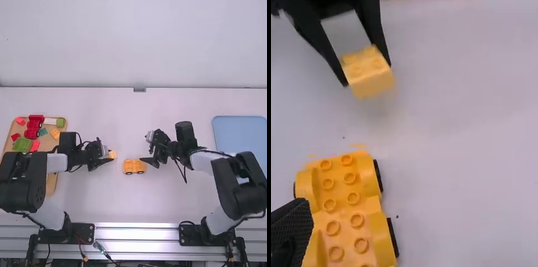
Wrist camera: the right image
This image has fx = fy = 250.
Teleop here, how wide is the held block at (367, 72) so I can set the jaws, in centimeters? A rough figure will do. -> 3 cm
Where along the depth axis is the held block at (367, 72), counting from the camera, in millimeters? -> 185 mm
